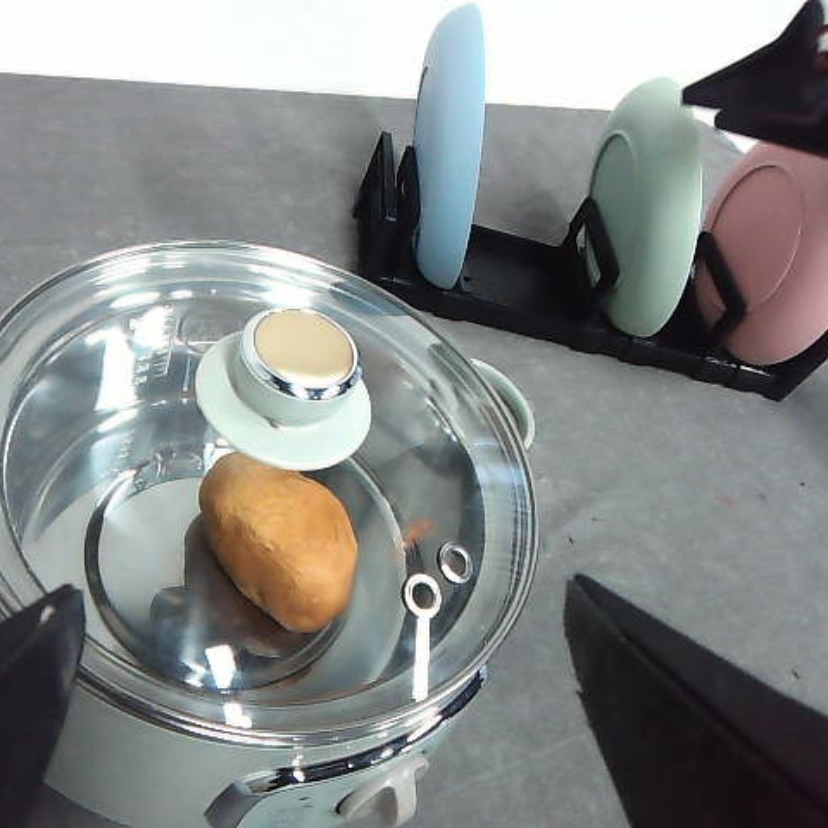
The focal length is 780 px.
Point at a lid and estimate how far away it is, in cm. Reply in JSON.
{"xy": [85, 444], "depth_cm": 38.1}
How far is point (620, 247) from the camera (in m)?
0.632
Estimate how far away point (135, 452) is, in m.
0.410
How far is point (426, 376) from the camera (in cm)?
40.3
